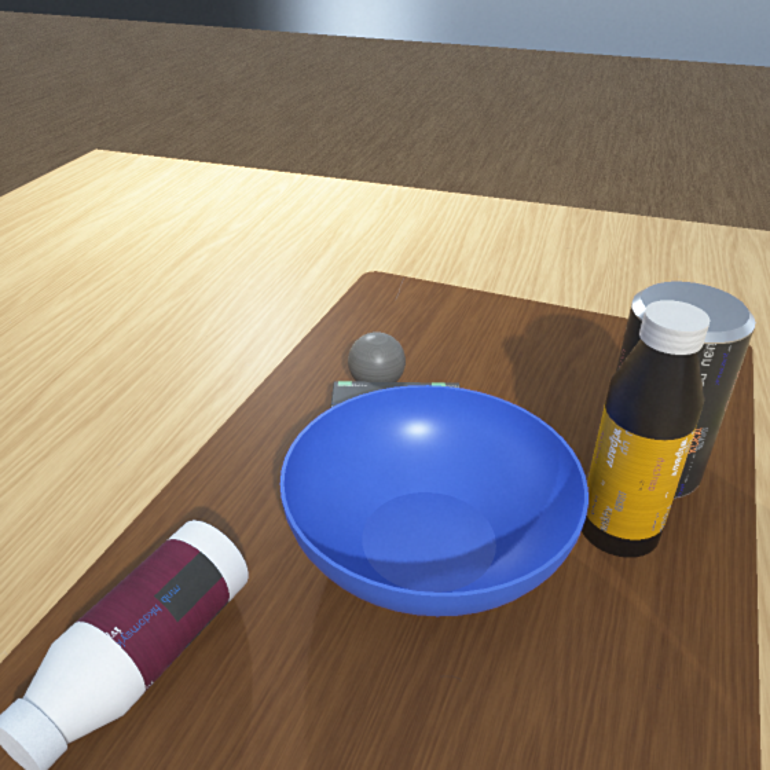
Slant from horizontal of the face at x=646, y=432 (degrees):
90 deg
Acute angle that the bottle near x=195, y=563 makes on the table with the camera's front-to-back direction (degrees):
30 deg
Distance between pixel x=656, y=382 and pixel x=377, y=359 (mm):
216 mm
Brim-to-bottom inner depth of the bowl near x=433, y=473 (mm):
51 mm
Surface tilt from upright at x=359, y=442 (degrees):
38 deg
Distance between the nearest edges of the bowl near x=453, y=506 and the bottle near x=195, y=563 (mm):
28 mm
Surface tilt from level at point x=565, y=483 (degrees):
68 deg
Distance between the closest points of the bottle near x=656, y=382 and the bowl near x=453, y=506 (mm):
9 mm
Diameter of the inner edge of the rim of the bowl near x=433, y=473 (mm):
160 mm
